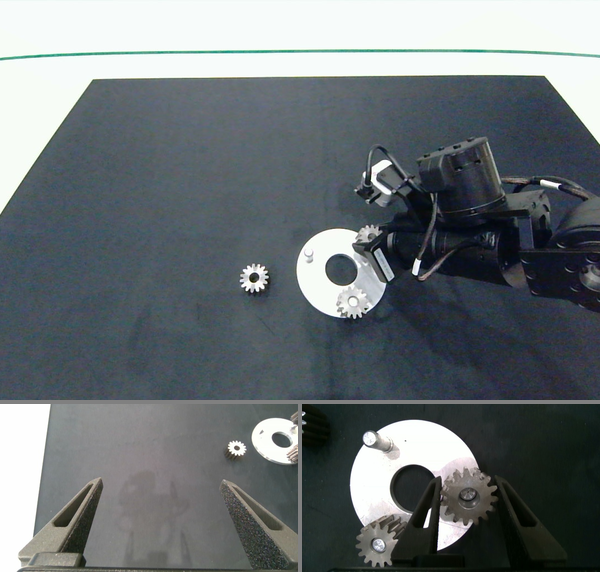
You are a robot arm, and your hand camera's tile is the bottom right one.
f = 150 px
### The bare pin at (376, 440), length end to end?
2.9 cm

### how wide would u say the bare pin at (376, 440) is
1.3 cm

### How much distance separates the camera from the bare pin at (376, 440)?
13.2 cm

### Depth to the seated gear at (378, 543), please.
13.7 cm

